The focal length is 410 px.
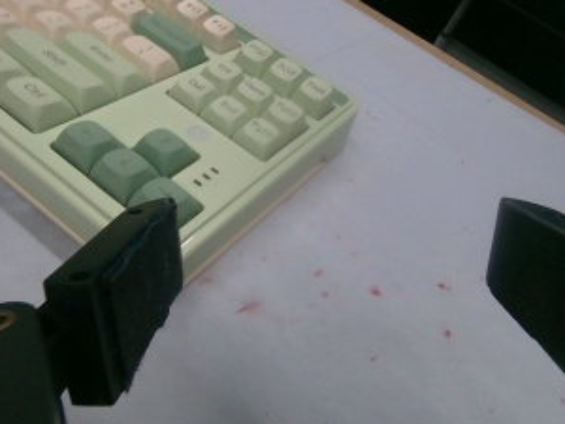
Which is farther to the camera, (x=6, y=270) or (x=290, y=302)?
(x=290, y=302)

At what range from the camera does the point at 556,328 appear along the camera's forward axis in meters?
0.076

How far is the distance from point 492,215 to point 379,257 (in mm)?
107

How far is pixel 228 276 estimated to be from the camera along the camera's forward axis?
0.165 meters

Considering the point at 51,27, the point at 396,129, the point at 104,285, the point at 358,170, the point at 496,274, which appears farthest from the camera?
the point at 396,129

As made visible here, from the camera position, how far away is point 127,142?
0.536 ft

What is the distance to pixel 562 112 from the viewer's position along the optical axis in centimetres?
142.4

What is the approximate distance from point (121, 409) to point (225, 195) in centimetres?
7.9

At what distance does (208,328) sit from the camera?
0.486 feet

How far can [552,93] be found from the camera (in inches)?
55.83

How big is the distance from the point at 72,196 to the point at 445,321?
16.3 centimetres

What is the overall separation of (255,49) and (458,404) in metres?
0.190

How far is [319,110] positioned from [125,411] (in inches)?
5.99

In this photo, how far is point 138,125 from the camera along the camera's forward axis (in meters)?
0.171

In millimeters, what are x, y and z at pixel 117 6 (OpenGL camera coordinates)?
(-83, 104, -209)

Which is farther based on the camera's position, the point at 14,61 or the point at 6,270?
the point at 14,61

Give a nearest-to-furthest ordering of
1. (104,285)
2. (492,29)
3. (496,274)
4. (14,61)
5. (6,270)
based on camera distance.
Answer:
(104,285) < (496,274) < (6,270) < (14,61) < (492,29)

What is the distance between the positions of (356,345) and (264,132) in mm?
98

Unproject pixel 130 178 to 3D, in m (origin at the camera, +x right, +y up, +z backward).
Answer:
(-0.052, 0.012, -0.144)

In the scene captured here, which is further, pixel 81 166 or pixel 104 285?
pixel 81 166

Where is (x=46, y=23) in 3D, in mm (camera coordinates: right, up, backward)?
(-105, 84, -186)

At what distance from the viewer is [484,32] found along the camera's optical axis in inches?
56.76

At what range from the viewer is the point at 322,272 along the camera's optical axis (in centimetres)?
18.1
